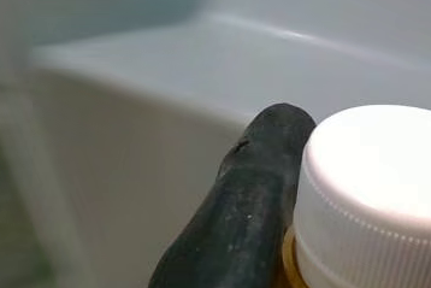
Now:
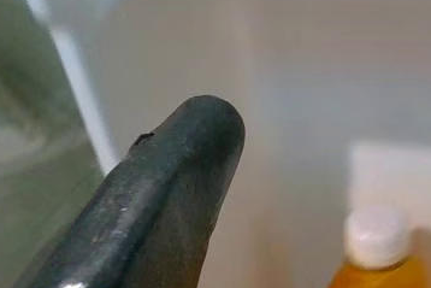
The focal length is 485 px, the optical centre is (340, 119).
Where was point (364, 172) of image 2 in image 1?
hidden
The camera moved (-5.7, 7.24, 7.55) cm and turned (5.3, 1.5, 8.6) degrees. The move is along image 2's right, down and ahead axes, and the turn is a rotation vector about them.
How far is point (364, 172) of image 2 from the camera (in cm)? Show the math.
In image 1: hidden, so can't triangulate
Estimated depth ~ 24.5 cm
